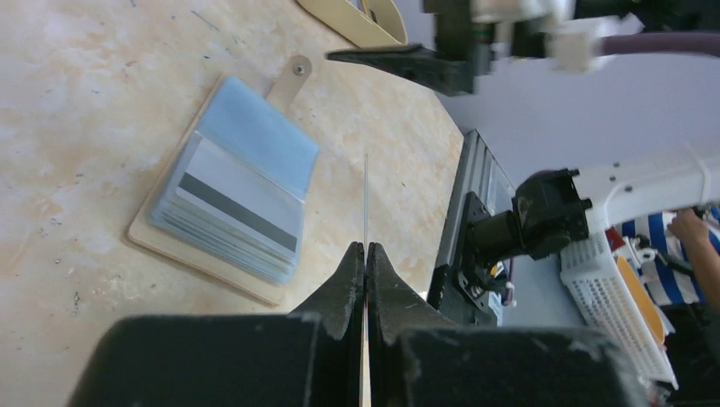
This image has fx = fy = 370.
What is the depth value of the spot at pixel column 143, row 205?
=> 8.1 inches.
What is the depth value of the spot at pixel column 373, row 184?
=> 15.6 inches.
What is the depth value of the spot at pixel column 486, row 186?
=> 26.4 inches.
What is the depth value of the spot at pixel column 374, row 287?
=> 3.7 inches.
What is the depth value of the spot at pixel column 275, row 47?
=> 14.1 inches.
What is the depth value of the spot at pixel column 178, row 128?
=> 9.6 inches.
